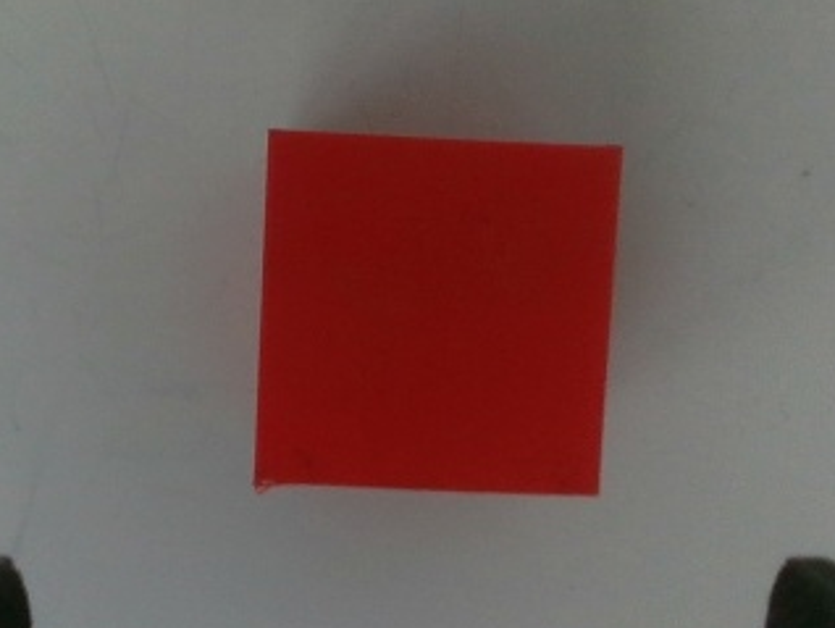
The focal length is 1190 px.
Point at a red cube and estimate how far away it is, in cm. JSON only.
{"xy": [439, 235], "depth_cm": 16.8}
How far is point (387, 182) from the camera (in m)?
0.167
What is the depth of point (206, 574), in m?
0.220
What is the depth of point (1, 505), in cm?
21.8
